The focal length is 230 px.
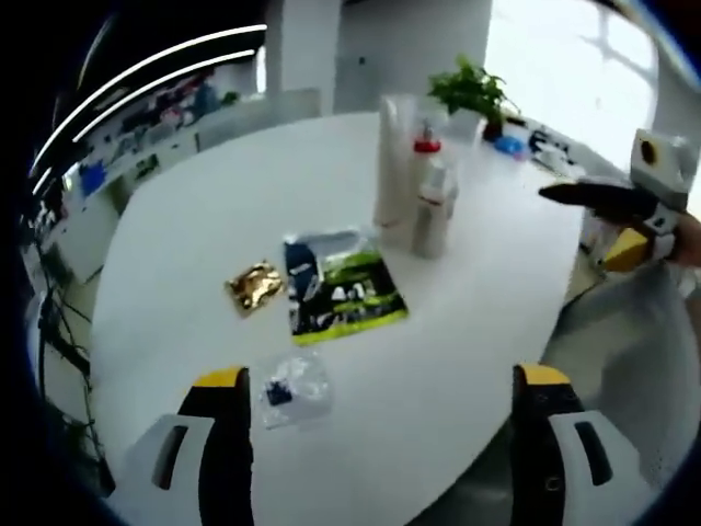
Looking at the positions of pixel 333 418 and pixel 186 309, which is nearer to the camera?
pixel 333 418

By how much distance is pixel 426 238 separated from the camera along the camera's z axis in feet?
0.870

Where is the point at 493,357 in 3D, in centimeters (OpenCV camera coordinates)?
(12.0, 8.8, 19.9)

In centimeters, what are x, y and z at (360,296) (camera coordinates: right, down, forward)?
(-1.3, 2.8, 24.1)

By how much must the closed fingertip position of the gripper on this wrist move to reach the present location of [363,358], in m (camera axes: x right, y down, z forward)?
(-0.006, 0.029, 0.074)

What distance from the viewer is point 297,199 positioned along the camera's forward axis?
37.6 cm

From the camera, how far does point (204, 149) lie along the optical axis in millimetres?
771

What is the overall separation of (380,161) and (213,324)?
0.821 ft

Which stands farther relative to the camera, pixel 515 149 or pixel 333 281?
pixel 515 149

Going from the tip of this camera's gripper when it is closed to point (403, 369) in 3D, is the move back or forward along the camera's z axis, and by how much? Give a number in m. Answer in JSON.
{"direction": "forward", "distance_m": 0.068}

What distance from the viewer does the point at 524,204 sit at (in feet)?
1.409

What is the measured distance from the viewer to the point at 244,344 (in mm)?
196

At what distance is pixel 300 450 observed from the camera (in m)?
0.137

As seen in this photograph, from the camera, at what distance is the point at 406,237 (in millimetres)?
298

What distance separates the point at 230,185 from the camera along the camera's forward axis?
426 millimetres

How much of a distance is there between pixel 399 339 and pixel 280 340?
114mm

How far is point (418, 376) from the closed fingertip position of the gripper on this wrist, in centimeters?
8.8

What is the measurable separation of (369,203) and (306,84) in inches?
102.88

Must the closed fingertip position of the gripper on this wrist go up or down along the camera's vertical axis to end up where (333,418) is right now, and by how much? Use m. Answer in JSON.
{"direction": "down", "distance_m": 0.070}

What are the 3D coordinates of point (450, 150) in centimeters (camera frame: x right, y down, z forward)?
(24.4, -37.5, 63.6)

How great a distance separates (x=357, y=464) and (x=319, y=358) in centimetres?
10.0

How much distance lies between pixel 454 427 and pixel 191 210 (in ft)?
1.817

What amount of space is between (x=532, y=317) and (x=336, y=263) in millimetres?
249

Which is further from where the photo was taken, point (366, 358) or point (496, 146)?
point (496, 146)

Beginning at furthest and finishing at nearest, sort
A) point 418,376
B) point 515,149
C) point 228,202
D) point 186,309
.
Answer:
point 515,149 > point 228,202 > point 186,309 > point 418,376

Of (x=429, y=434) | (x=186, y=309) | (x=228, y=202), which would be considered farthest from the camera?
(x=228, y=202)

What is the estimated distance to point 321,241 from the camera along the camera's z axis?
29.9cm
